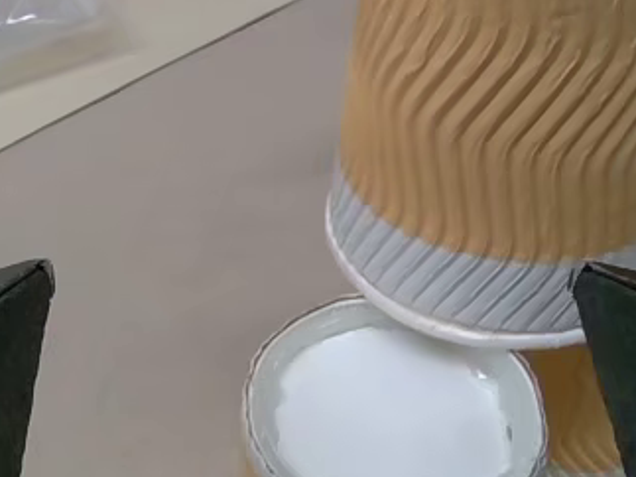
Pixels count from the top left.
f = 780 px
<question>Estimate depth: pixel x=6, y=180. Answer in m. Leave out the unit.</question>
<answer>0.314</answer>
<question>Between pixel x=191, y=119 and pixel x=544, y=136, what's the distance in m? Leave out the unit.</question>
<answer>0.248</answer>
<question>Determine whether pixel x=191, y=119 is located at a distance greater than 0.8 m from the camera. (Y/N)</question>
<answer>N</answer>
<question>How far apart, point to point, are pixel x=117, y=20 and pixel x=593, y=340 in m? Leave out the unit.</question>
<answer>0.372</answer>
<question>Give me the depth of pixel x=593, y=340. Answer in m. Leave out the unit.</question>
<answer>0.102</answer>
